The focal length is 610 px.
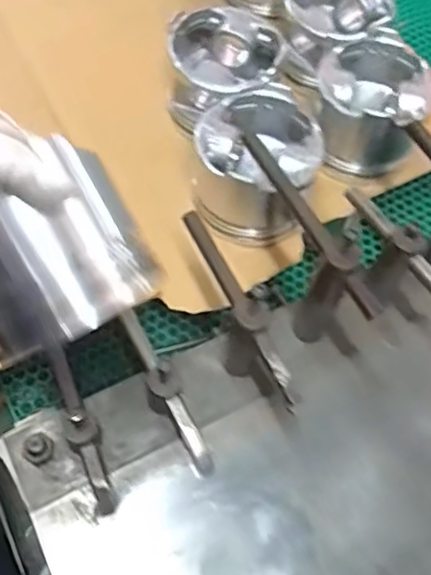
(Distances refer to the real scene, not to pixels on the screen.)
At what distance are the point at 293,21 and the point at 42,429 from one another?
0.419 metres

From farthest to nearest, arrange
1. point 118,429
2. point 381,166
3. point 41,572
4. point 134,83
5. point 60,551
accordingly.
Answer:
point 134,83 > point 381,166 > point 41,572 > point 118,429 > point 60,551

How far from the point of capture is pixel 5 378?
1.807 ft

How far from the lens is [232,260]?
530mm

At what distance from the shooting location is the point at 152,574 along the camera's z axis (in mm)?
372

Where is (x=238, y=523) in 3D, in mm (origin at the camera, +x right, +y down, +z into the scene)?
(14, 150, 389)

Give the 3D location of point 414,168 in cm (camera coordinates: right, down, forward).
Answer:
(18.1, -10.8, 55.6)

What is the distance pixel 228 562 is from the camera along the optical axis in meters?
0.379

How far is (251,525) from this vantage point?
38.9cm

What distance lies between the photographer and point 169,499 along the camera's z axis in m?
0.394

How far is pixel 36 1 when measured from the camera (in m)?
0.741

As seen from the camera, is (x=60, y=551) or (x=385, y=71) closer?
(x=60, y=551)

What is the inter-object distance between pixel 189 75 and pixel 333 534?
14.73 inches

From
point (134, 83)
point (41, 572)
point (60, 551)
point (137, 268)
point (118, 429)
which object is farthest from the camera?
point (134, 83)

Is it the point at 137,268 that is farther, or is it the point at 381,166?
the point at 381,166

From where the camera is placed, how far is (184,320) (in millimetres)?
598

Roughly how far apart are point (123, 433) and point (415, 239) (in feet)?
0.779

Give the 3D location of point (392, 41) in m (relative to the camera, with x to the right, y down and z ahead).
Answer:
(0.156, -0.217, 0.537)

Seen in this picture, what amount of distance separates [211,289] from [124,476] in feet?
0.548

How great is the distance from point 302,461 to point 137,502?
112 mm

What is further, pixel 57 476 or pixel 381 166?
pixel 381 166

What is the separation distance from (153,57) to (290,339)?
1.285ft

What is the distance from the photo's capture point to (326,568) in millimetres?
379
